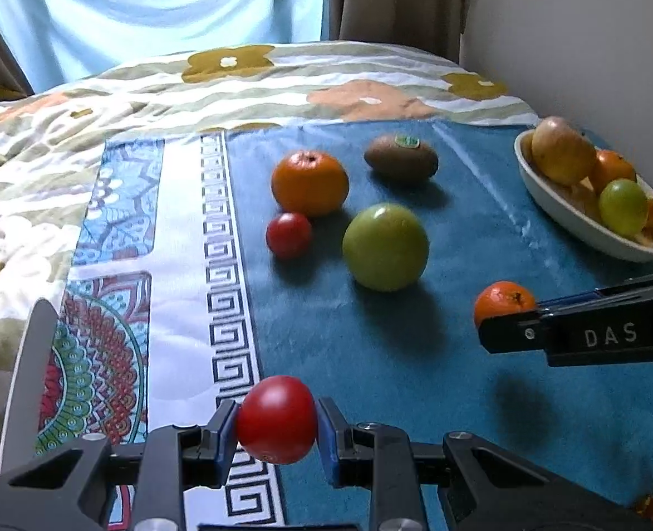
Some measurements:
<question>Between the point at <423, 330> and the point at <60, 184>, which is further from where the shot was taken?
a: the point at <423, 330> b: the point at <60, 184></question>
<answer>b</answer>
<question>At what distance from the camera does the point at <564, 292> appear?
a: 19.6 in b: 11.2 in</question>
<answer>b</answer>
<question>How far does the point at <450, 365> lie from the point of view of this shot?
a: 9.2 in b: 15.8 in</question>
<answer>a</answer>
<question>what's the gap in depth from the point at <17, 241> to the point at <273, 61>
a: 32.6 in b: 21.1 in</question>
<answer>b</answer>
